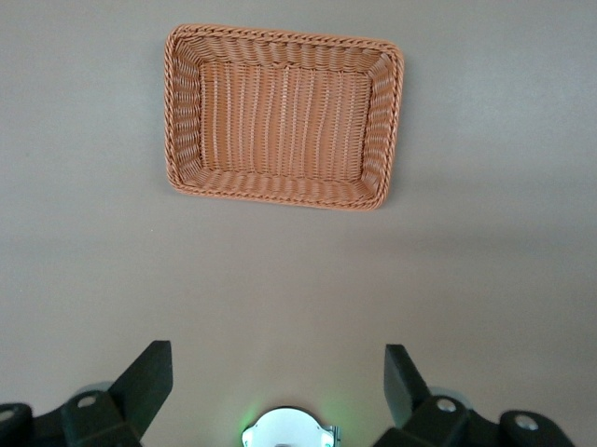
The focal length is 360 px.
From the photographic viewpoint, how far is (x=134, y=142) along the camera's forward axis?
1.996 ft

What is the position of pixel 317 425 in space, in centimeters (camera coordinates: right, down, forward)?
(3.3, 39.9, 72.5)

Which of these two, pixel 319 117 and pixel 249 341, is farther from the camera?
pixel 249 341

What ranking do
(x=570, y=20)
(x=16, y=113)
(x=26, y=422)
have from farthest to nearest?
(x=16, y=113) > (x=570, y=20) > (x=26, y=422)

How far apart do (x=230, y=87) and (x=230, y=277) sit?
0.328 metres

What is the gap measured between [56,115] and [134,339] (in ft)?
1.406

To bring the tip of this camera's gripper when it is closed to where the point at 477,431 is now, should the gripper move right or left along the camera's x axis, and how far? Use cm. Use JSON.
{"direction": "right", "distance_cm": 5.9}

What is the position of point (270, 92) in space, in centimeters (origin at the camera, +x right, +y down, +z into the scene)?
(-5.0, -21.7, 57.8)

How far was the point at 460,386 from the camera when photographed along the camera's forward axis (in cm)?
70.0

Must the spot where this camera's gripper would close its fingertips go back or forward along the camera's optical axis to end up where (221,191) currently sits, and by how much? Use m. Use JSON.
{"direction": "forward", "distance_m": 0.403}

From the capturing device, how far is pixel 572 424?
0.711 meters

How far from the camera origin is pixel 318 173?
608mm

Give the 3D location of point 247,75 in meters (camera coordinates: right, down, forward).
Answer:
(-0.086, -0.242, 0.573)

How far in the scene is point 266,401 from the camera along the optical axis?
2.382ft

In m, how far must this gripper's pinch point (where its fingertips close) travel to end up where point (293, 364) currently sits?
0.576

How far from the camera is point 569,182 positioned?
0.596 m

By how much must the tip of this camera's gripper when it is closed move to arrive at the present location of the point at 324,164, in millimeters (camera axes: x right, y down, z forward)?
(48, -168, 439)

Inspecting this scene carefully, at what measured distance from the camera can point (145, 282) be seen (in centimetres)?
67.2

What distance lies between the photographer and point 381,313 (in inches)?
26.30

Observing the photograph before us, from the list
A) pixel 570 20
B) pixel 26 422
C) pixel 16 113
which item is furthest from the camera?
pixel 16 113

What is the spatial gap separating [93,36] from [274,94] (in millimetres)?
302

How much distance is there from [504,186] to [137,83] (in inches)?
24.80

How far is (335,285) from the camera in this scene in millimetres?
658

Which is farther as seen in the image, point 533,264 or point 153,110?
point 533,264

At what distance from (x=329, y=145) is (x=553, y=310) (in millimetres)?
507

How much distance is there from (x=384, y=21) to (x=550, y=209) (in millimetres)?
414

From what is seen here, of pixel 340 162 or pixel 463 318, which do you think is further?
pixel 463 318
